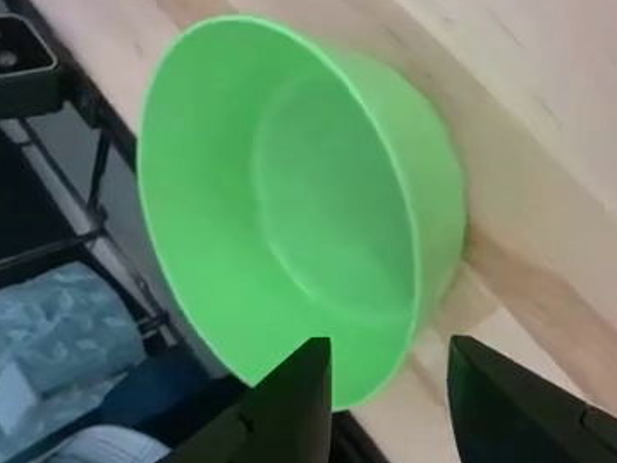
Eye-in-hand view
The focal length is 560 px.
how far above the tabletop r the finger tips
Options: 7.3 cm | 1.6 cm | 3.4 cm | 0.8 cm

7.3 cm

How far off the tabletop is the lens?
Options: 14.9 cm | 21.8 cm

14.9 cm

